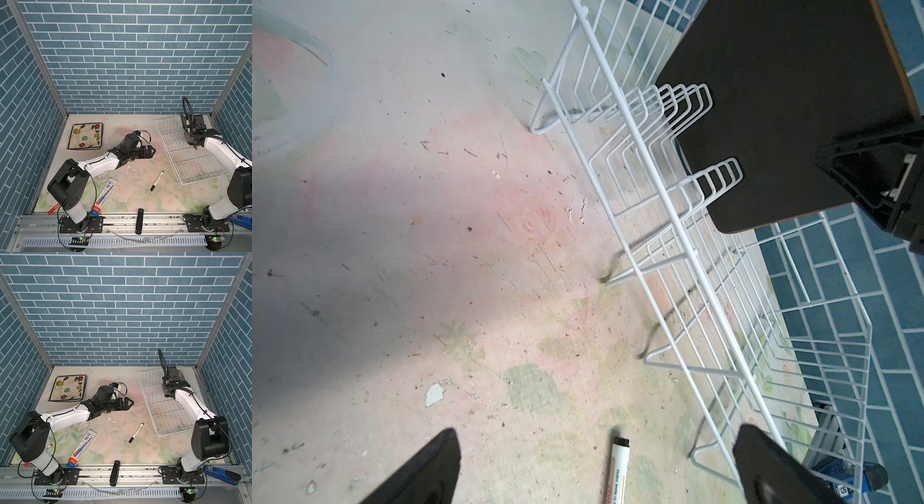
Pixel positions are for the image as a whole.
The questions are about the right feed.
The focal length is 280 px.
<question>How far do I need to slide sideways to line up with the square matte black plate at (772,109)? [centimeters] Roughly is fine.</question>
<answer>16 centimeters right</answer>
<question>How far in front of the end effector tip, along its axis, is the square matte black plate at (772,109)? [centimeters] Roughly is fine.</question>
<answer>roughly 22 centimeters</answer>
